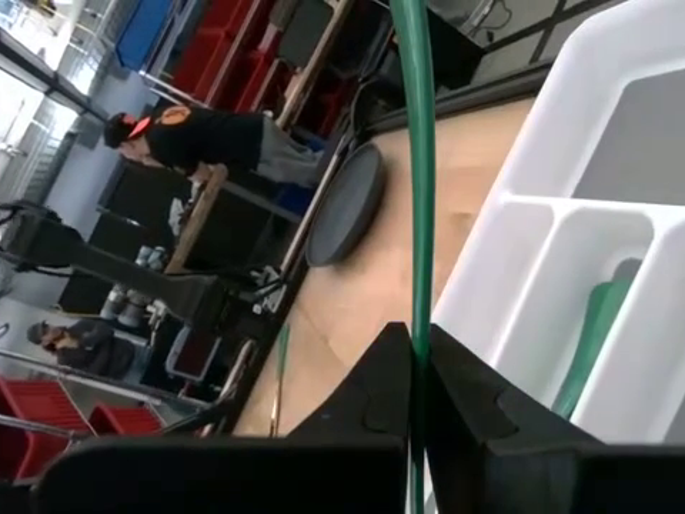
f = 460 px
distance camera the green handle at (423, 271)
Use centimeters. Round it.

9 centimeters.

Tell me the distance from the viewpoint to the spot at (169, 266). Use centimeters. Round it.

264 centimeters.

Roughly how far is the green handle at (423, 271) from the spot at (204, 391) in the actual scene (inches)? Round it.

111 inches.

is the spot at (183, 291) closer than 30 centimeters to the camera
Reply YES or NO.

NO.

